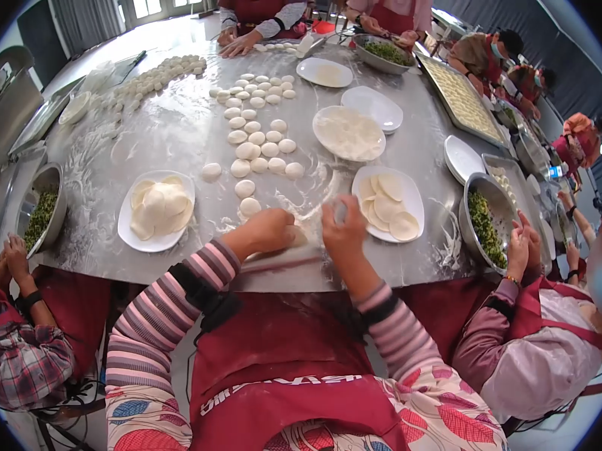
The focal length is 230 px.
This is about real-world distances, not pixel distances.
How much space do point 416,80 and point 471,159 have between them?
1.585 feet

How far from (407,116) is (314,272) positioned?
0.610 m

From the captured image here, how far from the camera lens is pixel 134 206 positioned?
40.8 cm

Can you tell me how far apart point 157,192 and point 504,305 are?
0.724 meters

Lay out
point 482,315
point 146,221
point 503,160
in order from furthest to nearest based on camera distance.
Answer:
point 503,160, point 146,221, point 482,315

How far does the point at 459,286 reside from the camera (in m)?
0.537

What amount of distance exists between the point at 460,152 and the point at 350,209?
0.553 meters

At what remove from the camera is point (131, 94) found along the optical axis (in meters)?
0.556

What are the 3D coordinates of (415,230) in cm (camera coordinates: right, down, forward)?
(25.2, 1.2, 46.8)

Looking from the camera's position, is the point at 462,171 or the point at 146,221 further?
the point at 462,171

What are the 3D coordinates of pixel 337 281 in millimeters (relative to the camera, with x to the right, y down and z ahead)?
(69, 107, 431)

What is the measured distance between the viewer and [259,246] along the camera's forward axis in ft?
1.069

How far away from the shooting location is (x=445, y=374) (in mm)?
231

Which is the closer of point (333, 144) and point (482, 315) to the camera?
point (482, 315)

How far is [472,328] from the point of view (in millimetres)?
317

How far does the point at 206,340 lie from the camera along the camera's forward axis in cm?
37.8

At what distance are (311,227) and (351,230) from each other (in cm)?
12.1

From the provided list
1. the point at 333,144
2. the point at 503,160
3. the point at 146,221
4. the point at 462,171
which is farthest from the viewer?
the point at 503,160

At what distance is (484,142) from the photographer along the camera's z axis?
72.0cm

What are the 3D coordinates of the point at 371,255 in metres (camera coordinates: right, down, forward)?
(0.143, 0.060, 0.453)

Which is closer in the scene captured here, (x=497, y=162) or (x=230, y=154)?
(x=230, y=154)

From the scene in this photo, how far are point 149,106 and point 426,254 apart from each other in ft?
2.881

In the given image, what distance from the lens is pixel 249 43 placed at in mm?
685
